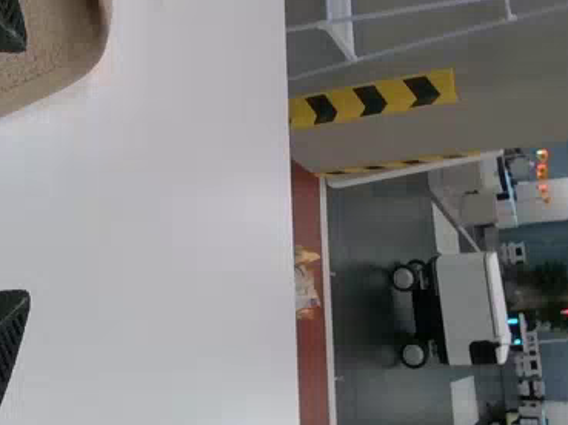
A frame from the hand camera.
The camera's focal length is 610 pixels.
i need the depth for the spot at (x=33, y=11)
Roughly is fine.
25 cm.
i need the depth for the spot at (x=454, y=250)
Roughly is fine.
797 cm.
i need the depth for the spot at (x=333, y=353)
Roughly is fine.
307 cm.
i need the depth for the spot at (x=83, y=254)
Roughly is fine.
28 cm.
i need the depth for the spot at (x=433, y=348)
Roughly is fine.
442 cm.
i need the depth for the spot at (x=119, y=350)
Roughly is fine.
29 cm.
